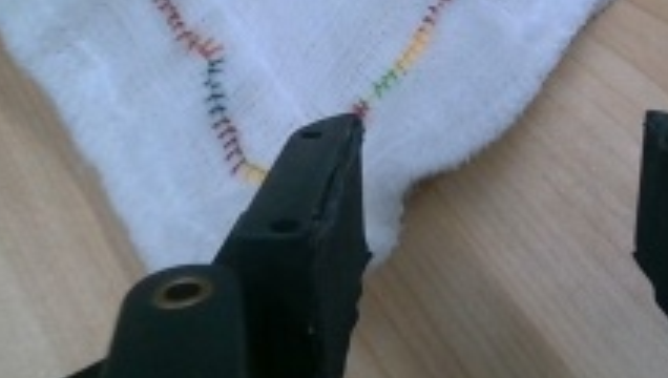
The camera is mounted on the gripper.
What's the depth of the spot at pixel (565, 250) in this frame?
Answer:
In this image, the depth of the spot at pixel (565, 250) is roughly 0.135 m.
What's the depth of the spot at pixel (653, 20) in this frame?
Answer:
In this image, the depth of the spot at pixel (653, 20) is roughly 0.155 m.
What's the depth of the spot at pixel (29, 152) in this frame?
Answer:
In this image, the depth of the spot at pixel (29, 152) is roughly 0.155 m.
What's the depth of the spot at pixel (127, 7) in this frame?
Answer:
In this image, the depth of the spot at pixel (127, 7) is roughly 0.156 m.
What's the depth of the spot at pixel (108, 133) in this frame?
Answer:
In this image, the depth of the spot at pixel (108, 133) is roughly 0.139 m.
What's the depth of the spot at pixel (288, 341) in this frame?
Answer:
In this image, the depth of the spot at pixel (288, 341) is roughly 0.074 m.
